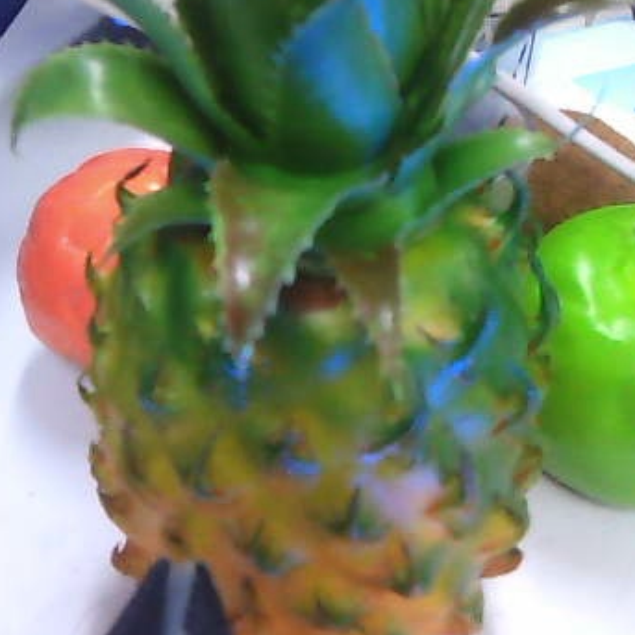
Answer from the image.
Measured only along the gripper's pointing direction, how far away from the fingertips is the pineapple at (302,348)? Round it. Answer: 0.04 meters.
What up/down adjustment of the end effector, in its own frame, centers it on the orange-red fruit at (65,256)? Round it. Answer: Down 0.04 meters.
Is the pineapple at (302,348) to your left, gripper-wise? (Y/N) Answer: N.
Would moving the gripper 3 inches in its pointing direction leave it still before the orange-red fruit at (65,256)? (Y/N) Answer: Y.
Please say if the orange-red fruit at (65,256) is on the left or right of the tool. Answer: Left.
